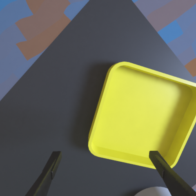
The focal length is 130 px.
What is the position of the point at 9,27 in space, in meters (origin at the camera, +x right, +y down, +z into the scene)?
(-0.120, -0.095, 0.170)

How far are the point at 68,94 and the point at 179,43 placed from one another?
0.183 meters

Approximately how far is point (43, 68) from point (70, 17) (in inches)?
3.15

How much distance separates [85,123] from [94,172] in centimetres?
9.5

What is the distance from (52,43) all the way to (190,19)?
20.2cm

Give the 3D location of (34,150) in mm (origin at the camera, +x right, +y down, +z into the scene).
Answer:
(-106, 87, 209)

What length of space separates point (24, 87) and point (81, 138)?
0.120 meters

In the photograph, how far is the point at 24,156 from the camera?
0.211 meters

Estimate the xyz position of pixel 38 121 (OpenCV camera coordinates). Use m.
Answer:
(-0.094, 0.037, 0.200)

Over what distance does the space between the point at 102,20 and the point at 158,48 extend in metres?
0.092

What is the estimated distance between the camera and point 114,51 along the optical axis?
0.186 metres

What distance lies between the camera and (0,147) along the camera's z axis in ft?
0.671

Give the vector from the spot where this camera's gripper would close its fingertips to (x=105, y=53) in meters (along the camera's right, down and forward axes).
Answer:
(0.003, -0.123, 0.054)

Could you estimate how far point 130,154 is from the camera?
21.9cm

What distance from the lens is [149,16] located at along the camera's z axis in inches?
7.06

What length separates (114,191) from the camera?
0.238m

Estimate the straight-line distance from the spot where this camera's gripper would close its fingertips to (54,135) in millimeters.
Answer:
110

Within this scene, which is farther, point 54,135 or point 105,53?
point 54,135

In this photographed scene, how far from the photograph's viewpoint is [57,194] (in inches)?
9.09

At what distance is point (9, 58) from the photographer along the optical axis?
178 millimetres

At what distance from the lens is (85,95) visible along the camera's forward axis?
196 millimetres
